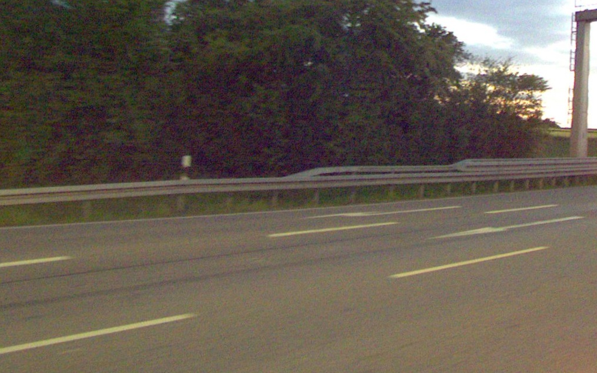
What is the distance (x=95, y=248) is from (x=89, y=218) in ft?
14.1

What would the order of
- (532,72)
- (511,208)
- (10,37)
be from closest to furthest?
(511,208) → (10,37) → (532,72)

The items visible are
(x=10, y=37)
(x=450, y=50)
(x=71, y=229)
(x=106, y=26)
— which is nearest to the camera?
(x=71, y=229)

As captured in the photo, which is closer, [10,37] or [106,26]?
[10,37]

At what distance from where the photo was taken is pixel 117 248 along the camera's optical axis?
8.87 m

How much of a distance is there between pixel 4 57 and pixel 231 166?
6615 millimetres

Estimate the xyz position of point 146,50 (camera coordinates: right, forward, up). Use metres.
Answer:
(-4.43, 17.76, 3.91)

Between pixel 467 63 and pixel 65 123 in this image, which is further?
pixel 467 63

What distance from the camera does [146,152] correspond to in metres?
17.4

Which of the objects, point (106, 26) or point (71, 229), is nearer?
point (71, 229)

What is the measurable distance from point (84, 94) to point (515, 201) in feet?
39.8

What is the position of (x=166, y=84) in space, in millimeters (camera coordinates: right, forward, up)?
(-3932, 18147, 2982)

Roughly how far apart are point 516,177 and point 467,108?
436cm

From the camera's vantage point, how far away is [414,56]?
21.0 meters

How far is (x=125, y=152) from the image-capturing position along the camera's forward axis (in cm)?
1746

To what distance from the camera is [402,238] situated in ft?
30.6

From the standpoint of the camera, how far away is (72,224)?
11682mm

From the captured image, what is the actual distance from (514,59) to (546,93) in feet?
9.65

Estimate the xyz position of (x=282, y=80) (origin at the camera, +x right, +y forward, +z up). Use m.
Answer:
(-0.53, 19.69, 3.44)

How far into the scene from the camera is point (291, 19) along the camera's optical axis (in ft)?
69.1

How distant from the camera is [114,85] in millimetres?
16909

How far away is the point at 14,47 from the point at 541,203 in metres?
14.2

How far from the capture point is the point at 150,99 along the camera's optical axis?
17611 mm
